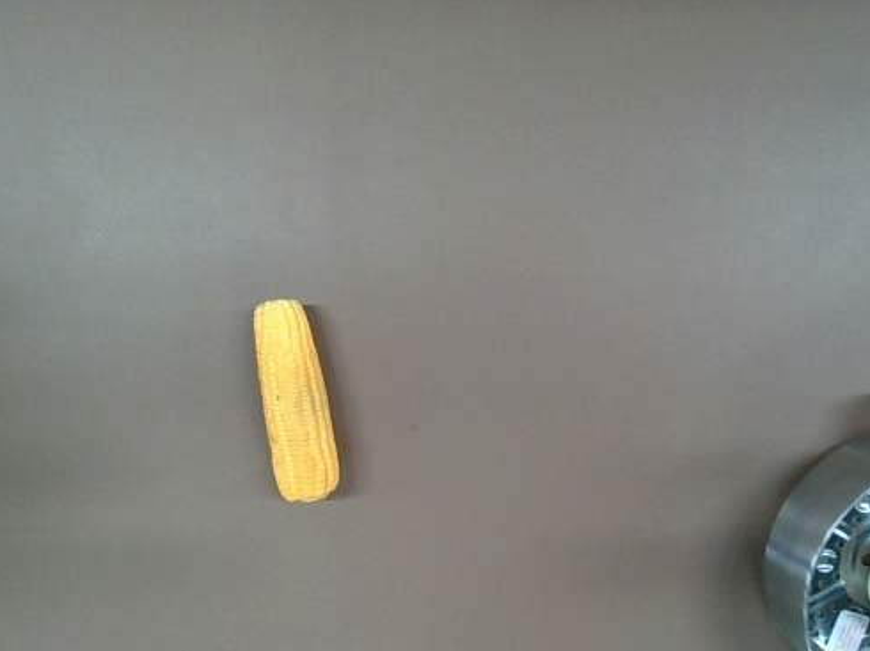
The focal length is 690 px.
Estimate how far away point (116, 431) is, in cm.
56.0
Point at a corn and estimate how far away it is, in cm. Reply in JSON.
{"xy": [293, 396], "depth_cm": 51.0}
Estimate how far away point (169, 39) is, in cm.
50.8
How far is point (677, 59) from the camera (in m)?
0.52
